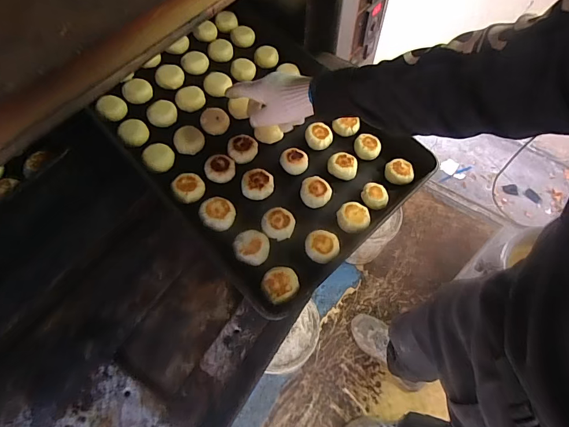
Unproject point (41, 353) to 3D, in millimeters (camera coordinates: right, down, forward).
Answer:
(-306, 175, 486)

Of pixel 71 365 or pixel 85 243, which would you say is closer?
pixel 71 365

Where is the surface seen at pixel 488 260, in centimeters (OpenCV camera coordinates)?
(61.4, 14.0, 104.8)

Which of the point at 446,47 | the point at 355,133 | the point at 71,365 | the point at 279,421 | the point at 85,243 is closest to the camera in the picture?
the point at 446,47

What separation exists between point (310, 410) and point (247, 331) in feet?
2.541

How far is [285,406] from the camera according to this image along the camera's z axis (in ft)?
3.719

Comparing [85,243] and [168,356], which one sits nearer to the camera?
[168,356]

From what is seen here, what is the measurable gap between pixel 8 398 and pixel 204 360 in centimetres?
22.9

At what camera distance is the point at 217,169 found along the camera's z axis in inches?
22.88

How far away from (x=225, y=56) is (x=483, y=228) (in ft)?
3.953

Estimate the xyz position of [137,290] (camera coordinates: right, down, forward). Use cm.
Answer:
(-20.7, 10.7, 53.1)

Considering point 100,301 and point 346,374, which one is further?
point 346,374

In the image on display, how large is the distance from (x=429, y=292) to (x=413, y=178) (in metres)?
0.824

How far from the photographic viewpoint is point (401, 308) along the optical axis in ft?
4.156

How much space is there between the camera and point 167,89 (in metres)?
0.666

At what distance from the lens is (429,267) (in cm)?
133.0

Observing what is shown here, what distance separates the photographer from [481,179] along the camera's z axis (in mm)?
2286

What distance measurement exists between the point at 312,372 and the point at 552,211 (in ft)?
6.324

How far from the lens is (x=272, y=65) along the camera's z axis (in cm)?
70.7

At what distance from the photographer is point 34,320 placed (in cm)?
49.8

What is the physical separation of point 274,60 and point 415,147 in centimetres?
33.1

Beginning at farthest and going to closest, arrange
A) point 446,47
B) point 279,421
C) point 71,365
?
point 279,421
point 71,365
point 446,47

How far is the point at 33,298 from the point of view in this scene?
508 millimetres
